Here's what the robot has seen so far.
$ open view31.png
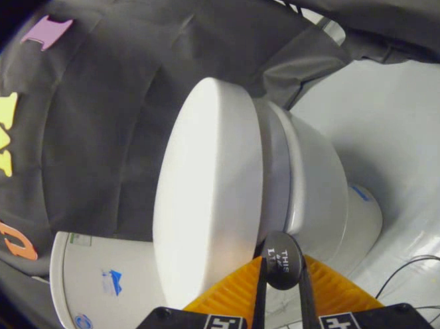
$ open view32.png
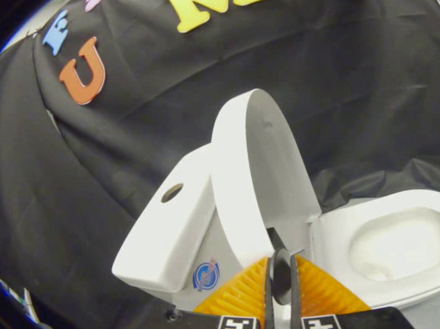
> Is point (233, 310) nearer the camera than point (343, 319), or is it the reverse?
point (343, 319)
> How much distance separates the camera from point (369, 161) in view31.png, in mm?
401
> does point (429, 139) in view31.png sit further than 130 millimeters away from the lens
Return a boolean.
true
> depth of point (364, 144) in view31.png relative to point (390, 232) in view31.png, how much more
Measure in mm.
131
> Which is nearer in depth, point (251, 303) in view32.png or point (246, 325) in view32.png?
point (246, 325) in view32.png
